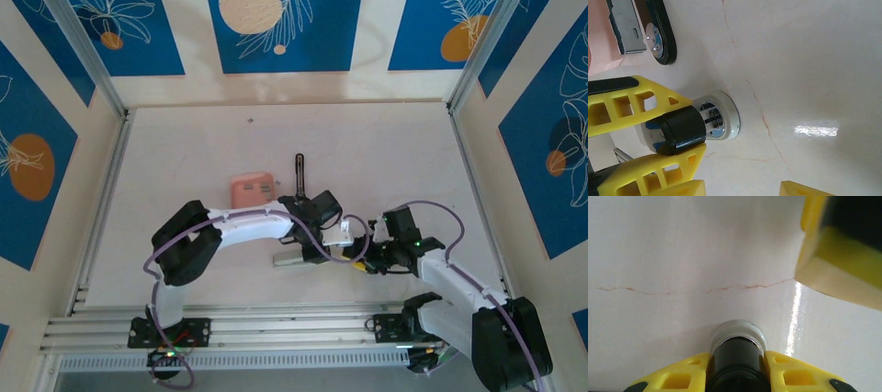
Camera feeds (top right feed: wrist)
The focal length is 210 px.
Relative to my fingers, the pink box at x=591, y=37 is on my left.
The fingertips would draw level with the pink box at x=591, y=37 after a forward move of 14.4 cm.
